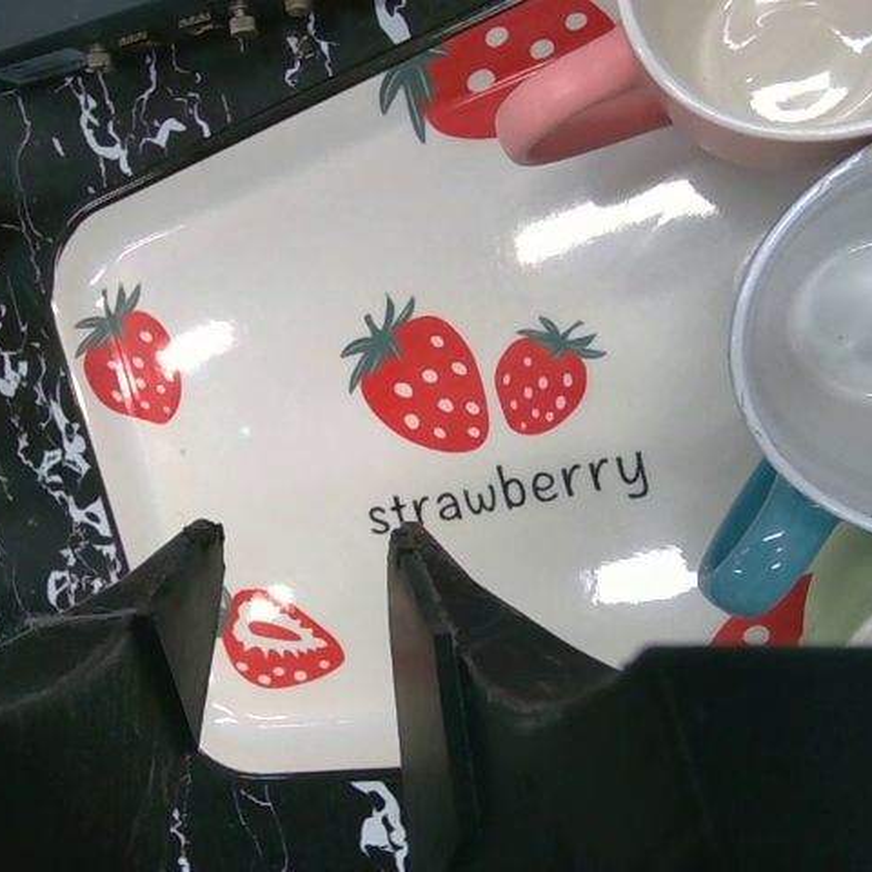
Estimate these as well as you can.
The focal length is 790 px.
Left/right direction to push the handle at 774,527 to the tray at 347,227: left.
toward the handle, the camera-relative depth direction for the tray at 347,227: closer
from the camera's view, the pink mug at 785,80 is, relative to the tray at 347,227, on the right.
